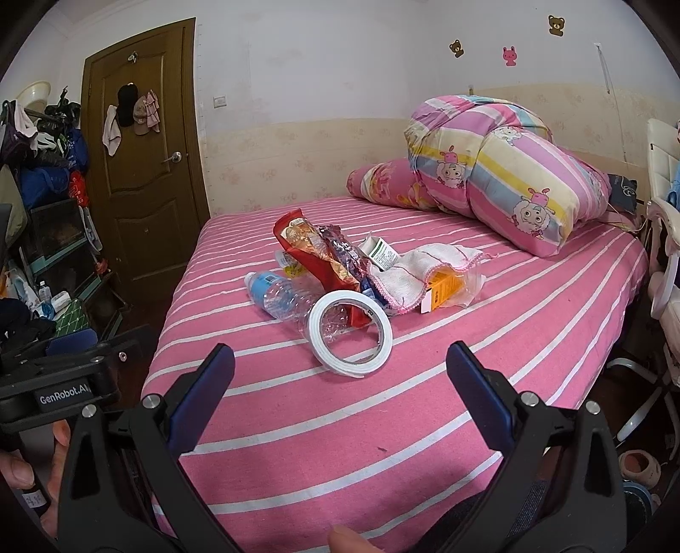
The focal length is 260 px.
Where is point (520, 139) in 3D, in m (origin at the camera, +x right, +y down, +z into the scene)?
(0.493, -0.367, 0.522)

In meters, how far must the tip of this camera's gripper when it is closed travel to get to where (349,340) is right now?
0.215

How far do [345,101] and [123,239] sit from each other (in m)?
1.892

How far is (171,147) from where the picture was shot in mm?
1295

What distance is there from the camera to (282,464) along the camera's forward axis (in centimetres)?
18.6

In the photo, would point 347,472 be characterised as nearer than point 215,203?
Yes

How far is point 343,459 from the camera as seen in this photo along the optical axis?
0.622 feet

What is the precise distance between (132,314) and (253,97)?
174.6cm

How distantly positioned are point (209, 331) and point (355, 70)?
207.3 centimetres

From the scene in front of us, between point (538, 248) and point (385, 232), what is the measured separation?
17.35 inches

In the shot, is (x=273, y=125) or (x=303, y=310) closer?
(x=303, y=310)

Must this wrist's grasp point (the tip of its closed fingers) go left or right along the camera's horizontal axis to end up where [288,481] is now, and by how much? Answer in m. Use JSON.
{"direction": "left", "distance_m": 0.046}

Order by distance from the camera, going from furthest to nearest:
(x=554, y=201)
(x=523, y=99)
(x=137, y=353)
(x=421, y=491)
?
(x=523, y=99)
(x=554, y=201)
(x=421, y=491)
(x=137, y=353)

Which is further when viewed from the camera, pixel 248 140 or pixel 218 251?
pixel 248 140

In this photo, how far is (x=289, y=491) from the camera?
0.161 meters

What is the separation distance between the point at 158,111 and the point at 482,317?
1949mm

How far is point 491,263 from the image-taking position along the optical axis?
515 mm

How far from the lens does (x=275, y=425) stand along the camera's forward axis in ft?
0.729

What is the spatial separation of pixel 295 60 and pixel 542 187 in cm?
181.4

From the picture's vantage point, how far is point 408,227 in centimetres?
79.7

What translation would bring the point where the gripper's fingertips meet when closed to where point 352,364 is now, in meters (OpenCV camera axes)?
(0.012, 0.061, 0.141)

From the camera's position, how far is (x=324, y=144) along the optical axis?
172.7 cm

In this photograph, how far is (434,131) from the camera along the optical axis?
0.670 meters

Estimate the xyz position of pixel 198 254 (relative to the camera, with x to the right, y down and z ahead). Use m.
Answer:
(-0.466, -0.063, 0.771)

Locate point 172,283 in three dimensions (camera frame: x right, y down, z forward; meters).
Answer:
(-1.205, 0.067, 1.602)

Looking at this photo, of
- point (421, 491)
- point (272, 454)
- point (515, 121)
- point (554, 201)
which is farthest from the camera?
point (515, 121)

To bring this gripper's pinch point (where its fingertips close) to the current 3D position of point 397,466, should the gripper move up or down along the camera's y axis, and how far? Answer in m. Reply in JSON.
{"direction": "down", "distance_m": 0.131}
